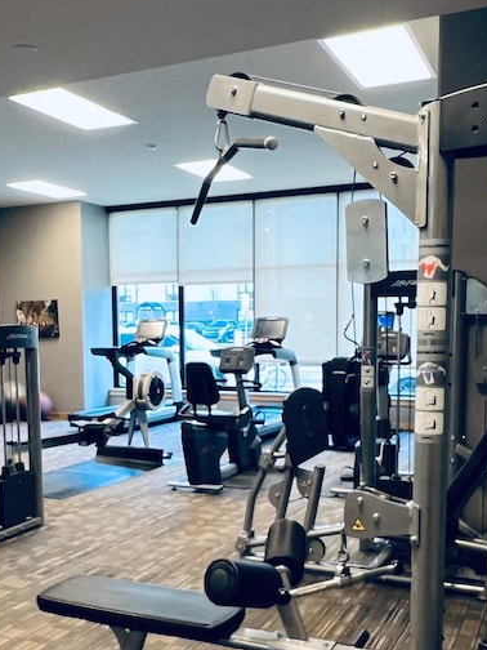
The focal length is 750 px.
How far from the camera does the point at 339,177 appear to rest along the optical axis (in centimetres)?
900

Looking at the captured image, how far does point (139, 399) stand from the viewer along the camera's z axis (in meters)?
6.92

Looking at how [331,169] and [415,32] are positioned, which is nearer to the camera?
[415,32]

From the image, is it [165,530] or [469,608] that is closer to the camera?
[469,608]

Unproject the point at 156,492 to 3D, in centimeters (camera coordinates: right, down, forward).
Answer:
(-65, 125, 551)

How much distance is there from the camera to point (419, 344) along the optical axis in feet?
6.09

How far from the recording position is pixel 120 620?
2.10 m

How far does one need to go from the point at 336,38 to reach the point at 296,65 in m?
0.65

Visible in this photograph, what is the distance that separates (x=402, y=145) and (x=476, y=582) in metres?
2.40

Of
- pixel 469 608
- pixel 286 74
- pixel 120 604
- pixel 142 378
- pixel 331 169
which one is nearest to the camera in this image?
pixel 120 604

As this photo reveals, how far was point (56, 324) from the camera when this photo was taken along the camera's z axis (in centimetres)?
1039

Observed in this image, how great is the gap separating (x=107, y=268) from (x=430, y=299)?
9426 millimetres

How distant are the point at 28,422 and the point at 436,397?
3.11m

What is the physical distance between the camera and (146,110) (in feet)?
19.9

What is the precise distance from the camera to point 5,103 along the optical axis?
575 cm

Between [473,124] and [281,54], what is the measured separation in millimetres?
3328

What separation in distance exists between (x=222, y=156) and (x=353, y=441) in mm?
2266

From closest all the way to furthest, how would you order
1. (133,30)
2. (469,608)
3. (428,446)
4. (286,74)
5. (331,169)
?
(428,446), (469,608), (133,30), (286,74), (331,169)

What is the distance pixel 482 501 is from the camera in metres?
3.94

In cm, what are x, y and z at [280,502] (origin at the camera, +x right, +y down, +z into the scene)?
(16, 79, 327)

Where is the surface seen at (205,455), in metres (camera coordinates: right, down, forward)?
(-0.29, 0.99, 5.61)

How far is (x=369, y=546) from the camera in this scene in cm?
403

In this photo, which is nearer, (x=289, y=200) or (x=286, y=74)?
(x=286, y=74)
